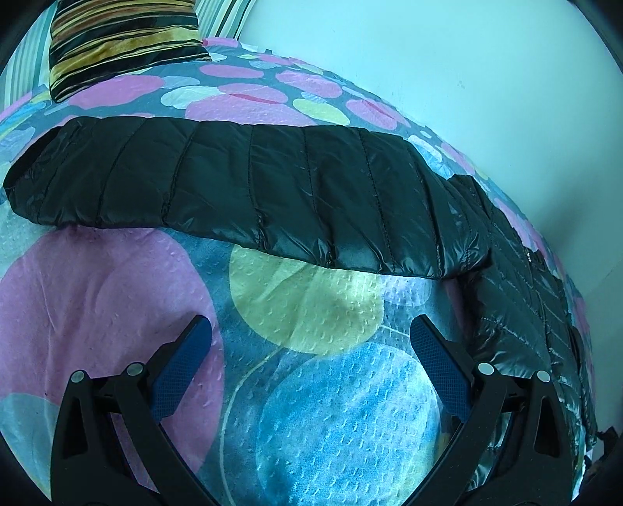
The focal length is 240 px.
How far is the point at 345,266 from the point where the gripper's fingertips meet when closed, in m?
0.041

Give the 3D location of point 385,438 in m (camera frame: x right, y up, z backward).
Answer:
(0.037, -0.092, -0.089)

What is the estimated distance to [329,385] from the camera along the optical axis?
100 millimetres

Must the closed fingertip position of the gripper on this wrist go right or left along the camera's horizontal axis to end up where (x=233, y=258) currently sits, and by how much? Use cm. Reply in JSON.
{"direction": "left", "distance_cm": 4.3}

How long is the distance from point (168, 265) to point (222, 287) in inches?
1.20

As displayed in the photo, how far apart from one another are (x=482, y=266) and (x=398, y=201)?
0.111m

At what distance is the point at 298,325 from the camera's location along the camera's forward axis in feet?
0.380

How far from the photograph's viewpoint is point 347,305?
136 millimetres

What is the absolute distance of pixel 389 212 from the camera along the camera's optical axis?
6.75 inches

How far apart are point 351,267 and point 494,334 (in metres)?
0.120

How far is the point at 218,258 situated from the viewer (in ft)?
0.400

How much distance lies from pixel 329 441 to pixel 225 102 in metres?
0.341

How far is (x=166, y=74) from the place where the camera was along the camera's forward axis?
0.930 feet

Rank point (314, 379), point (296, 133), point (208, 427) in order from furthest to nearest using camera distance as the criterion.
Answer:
point (296, 133), point (314, 379), point (208, 427)

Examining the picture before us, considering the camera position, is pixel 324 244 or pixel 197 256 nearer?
pixel 197 256

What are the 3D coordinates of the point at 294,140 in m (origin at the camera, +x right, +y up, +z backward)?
(-0.015, 0.096, -0.191)

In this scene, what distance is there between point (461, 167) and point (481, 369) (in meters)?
0.549

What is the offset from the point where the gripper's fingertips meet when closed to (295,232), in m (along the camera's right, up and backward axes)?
(-0.009, 0.046, -0.008)

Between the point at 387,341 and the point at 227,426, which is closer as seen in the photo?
the point at 227,426

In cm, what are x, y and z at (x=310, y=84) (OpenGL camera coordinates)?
(-0.3, 37.1, -43.6)

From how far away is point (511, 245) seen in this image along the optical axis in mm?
276

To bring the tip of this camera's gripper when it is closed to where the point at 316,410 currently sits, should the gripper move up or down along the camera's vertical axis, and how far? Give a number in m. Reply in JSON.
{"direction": "down", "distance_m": 0.035}

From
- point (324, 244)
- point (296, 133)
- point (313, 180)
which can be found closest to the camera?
point (324, 244)

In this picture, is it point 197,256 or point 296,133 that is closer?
point 197,256

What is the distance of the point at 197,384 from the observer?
81mm

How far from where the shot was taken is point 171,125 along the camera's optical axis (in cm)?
14.6

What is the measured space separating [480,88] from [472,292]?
680mm
